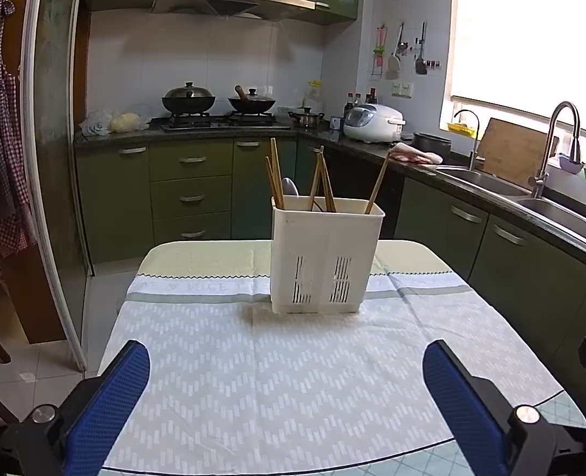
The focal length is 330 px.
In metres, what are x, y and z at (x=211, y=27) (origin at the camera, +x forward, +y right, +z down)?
(1.893, -0.541, -1.441)

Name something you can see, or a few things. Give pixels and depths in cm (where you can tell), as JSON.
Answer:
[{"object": "rice cooker", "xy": [373, 122], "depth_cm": 161.4}, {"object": "table", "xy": [288, 439], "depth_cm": 28.1}, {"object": "sink", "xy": [559, 212], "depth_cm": 96.3}, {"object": "sliding glass door", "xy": [58, 157]}, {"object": "white slotted utensil holder", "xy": [324, 263], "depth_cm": 43.6}]

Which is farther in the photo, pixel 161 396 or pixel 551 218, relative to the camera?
pixel 551 218

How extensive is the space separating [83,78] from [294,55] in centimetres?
149.8

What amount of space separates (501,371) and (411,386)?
0.151m

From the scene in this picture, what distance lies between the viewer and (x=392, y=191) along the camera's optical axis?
131.5 cm

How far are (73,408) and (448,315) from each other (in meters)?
0.527

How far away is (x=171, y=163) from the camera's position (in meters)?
1.660

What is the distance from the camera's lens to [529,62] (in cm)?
110.8

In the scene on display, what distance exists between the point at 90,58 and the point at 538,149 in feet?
8.270

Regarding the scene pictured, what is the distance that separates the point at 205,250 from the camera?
0.623 m

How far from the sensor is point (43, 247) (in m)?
0.854

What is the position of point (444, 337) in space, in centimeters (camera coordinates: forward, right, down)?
(43.4, 22.1, 14.3)

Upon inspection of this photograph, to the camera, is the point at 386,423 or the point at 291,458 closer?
the point at 291,458

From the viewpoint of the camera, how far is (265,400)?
1.058 ft

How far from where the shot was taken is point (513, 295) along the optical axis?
0.853m

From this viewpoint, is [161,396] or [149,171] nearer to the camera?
[161,396]

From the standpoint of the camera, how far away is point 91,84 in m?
1.683
